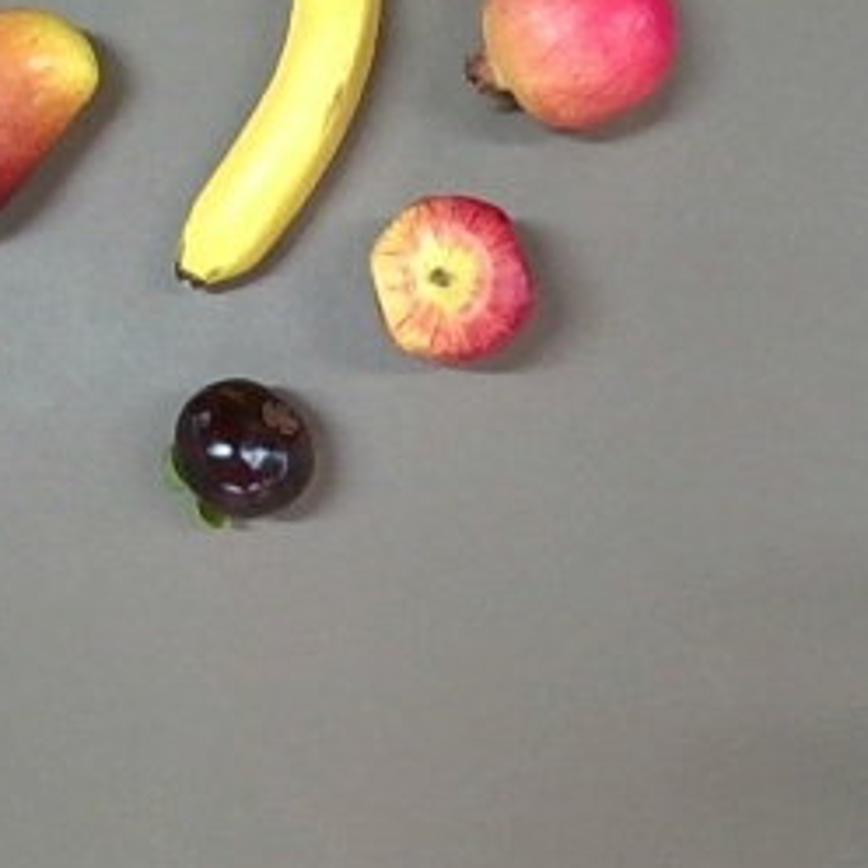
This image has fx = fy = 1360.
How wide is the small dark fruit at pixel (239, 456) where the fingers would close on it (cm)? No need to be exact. roughly 6cm
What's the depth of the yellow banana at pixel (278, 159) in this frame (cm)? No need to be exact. 57cm.
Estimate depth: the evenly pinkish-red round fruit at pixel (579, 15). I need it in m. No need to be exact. Estimated at 0.53m.
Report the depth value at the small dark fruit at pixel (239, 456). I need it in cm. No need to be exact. 57cm from the camera.
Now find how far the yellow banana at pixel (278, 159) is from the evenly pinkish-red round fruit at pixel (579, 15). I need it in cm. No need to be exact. The distance is about 14cm.
